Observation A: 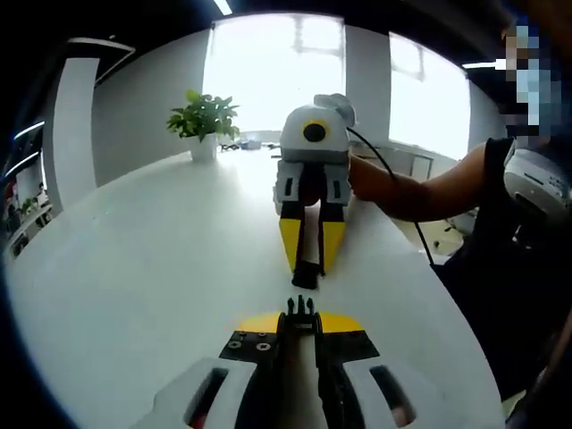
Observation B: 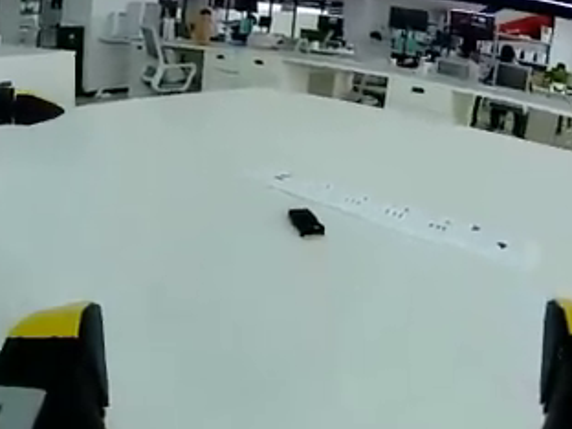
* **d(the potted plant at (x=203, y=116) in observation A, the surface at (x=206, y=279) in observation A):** 80.6 cm
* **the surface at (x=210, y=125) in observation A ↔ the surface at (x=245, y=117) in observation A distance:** 160.6 cm
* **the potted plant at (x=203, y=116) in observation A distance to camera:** 66.8 cm
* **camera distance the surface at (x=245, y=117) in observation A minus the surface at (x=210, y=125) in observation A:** 131.9 cm
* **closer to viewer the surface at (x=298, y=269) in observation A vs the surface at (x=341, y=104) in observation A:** the surface at (x=298, y=269) in observation A
